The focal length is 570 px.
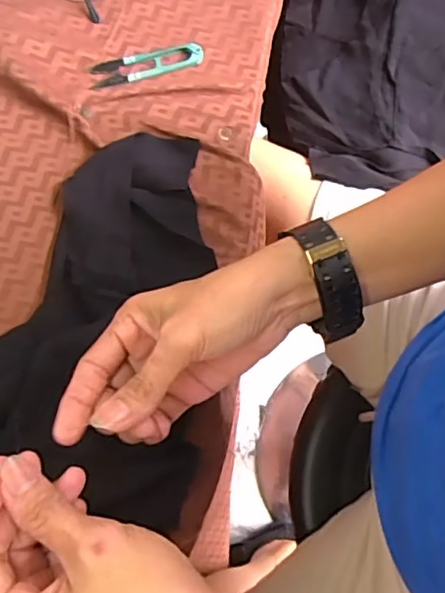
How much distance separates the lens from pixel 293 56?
24.80 inches

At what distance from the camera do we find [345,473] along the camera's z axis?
1.884 feet

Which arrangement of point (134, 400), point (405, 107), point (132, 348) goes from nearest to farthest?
point (134, 400), point (132, 348), point (405, 107)

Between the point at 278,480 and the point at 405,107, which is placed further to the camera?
the point at 278,480

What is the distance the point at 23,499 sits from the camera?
28.1 centimetres

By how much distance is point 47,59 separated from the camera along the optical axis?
47.5cm

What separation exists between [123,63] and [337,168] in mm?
229

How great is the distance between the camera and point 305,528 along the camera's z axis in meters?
0.572

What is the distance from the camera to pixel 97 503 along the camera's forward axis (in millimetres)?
365

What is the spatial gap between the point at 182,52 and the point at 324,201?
7.75 inches

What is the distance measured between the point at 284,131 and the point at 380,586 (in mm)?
443

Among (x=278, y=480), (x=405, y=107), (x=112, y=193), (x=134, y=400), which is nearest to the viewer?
(x=134, y=400)

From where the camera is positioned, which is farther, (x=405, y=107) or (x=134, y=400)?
(x=405, y=107)

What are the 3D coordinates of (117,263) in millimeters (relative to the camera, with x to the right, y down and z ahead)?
(-79, -26, 430)

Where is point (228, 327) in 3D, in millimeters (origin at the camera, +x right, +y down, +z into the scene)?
(4, 15, 309)

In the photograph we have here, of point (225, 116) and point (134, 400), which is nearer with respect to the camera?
point (134, 400)

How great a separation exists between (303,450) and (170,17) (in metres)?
0.442

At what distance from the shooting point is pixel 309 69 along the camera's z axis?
2.017 ft

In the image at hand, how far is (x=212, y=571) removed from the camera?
0.773m

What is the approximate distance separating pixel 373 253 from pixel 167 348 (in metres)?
0.133

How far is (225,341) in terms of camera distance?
312 mm

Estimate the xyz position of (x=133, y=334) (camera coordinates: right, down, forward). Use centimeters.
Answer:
(-5.1, 2.1, 33.6)

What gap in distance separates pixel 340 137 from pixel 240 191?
0.627 feet
